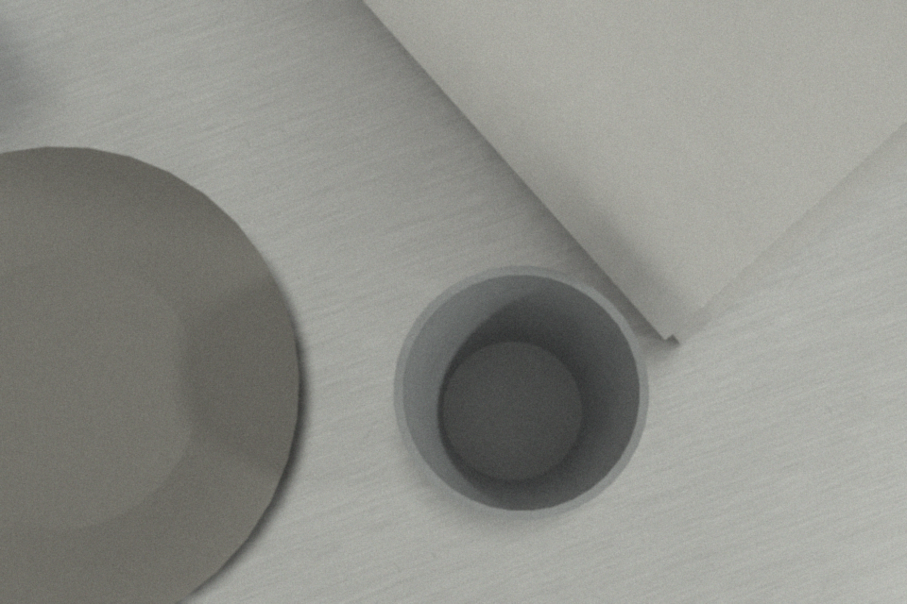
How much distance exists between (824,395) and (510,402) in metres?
0.12

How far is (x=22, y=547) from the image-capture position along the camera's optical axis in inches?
22.91

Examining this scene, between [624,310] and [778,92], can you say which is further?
[624,310]

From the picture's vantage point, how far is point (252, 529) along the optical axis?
590 millimetres

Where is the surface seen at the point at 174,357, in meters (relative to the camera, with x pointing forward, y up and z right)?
(0.595, -0.020, -0.103)

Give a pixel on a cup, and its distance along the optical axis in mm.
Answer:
[521,393], 593 mm

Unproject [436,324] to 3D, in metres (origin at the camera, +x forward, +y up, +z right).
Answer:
(0.527, -0.007, -0.006)

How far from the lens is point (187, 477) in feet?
1.92

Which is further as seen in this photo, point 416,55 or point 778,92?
point 416,55

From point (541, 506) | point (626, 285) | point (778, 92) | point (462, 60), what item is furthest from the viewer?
point (626, 285)

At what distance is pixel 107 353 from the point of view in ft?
1.95

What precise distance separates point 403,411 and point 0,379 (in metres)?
0.17

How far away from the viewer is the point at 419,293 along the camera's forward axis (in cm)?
60.2

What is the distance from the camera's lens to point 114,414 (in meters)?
0.59

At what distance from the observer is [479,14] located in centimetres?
47.9

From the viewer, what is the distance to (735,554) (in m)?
0.59

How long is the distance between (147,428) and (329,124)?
0.13 m

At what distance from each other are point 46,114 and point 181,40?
5.8 cm
